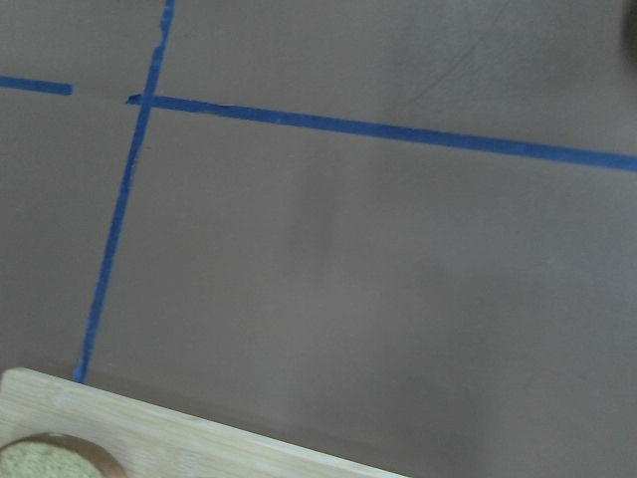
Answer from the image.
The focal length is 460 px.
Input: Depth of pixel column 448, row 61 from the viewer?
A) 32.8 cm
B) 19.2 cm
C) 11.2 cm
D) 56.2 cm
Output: A
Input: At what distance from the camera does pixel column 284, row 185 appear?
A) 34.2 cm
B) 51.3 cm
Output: A
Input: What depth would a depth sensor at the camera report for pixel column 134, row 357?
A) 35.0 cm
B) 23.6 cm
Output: A
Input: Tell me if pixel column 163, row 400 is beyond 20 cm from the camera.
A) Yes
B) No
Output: A
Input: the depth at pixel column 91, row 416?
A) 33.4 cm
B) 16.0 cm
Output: A
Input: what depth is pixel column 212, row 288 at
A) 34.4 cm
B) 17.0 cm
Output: A
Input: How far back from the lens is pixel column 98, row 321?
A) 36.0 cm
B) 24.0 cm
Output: A
